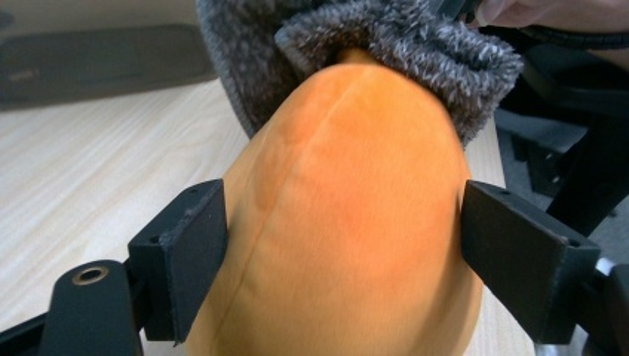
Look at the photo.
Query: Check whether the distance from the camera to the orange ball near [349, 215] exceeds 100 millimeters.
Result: Nope
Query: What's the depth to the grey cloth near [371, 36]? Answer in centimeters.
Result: 11.8 centimeters
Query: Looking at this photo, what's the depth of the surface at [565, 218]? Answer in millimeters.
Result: 424 millimeters
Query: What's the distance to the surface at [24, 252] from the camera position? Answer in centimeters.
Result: 17.3 centimeters
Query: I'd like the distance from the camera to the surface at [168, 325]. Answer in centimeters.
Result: 6.6 centimeters
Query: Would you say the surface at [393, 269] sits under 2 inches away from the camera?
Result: Nope
